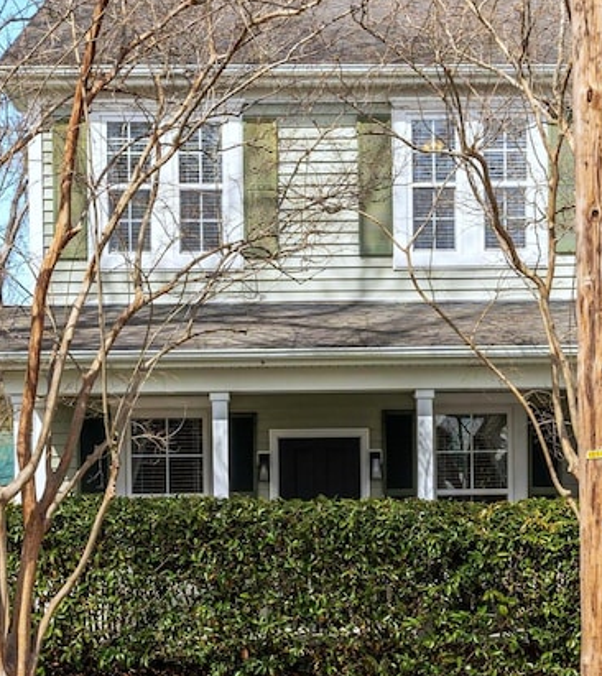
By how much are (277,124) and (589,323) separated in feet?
31.1

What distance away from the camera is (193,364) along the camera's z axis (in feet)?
52.6

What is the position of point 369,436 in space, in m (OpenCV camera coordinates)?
(0.86, 1.24, 18.14)

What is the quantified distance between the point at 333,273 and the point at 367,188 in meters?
1.78

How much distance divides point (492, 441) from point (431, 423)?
2101 mm

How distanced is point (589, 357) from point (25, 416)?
3944mm

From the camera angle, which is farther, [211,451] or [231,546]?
[211,451]

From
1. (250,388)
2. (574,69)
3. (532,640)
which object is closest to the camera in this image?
(574,69)

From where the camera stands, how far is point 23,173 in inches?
527

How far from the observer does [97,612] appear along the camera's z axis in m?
13.2

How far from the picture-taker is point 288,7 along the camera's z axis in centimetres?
1039

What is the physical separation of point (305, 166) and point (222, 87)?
4.12m

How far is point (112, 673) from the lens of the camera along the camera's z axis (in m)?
13.3

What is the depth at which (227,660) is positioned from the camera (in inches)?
510

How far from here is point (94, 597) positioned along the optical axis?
43.3ft

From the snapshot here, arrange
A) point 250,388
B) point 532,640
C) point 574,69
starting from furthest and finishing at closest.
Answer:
point 250,388, point 532,640, point 574,69

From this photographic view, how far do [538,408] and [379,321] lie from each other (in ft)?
7.39

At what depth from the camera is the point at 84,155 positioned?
52.9 feet

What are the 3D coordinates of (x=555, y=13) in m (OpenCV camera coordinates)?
(2.54, -3.24, 14.37)

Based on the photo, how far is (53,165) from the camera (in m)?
16.6

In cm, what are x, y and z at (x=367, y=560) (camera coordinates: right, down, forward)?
(60, 198, 1296)

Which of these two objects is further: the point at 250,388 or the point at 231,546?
the point at 250,388

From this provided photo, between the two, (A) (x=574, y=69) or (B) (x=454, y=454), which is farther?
(B) (x=454, y=454)
